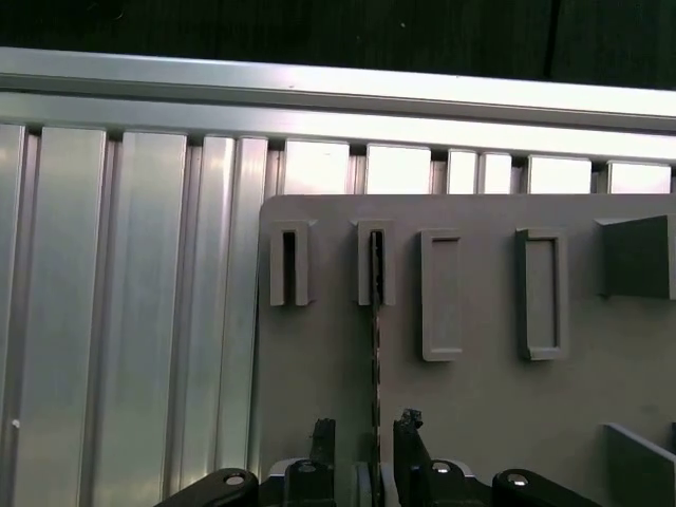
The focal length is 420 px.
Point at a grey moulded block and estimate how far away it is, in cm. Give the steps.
Pixel: (639, 247)
Edge pixels: (637, 219), (637, 296)
Apparent span = 296 - 219 = 77 px
Real span ≈ 3.2 cm
Depth = focal length · real span / apparent span = 420 · 3.2 / 77 = 17.5 cm
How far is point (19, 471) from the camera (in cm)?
19.9
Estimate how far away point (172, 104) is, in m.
0.20
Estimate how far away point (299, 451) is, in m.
0.19
